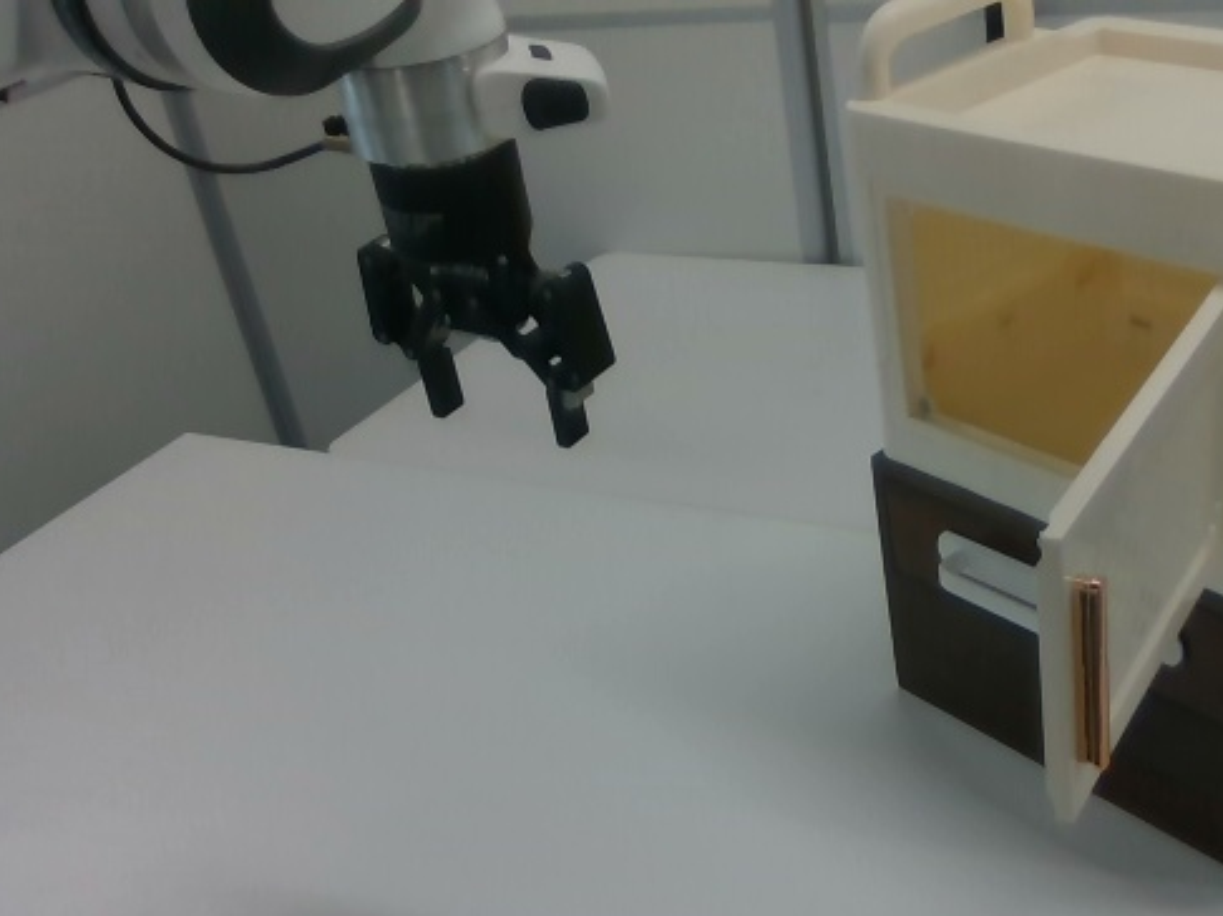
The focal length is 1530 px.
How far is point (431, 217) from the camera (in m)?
0.77
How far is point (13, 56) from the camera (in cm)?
66.5
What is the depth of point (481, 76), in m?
0.73
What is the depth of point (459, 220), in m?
0.77
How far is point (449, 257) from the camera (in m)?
0.78
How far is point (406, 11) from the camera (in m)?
0.68
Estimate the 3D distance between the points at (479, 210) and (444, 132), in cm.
4.5
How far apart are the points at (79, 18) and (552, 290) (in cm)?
24.1
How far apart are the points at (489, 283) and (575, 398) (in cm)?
7.6
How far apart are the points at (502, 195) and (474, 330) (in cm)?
8.6
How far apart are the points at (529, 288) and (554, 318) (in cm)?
2.4
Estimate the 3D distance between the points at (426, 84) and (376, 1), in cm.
6.5
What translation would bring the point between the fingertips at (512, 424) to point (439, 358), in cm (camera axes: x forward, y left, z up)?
-0.1, 4.2, 3.8
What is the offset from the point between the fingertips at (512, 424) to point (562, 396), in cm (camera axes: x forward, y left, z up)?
-4.6, -3.6, 1.0
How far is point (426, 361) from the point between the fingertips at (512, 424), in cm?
6.0
